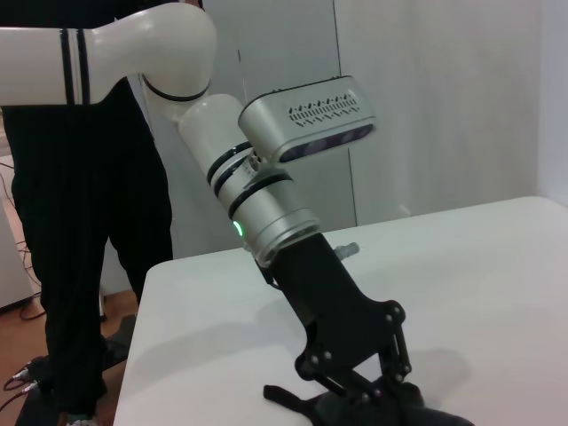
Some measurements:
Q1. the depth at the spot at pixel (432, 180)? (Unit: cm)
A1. approximately 147.9 cm

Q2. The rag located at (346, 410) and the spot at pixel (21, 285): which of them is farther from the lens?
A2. the spot at pixel (21, 285)

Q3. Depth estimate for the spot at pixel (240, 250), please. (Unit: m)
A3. approximately 0.746 m

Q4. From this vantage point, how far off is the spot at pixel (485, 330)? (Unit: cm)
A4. approximately 50.3 cm

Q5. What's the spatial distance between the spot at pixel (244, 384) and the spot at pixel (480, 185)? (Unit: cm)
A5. approximately 93.1 cm

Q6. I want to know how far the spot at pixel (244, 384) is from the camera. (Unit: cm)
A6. approximately 47.5 cm

